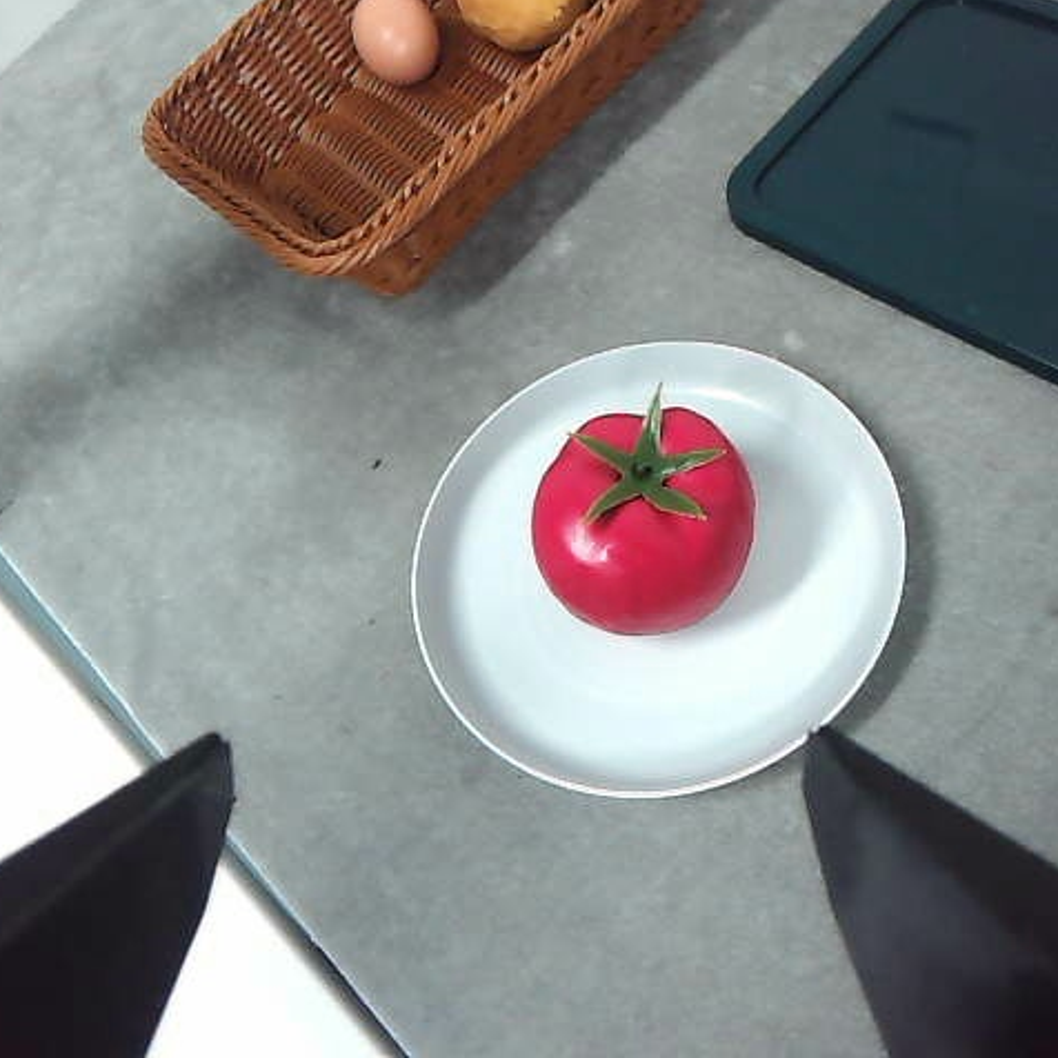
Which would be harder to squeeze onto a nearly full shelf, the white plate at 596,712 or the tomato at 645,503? the white plate
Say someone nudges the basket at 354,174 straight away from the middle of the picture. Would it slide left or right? left
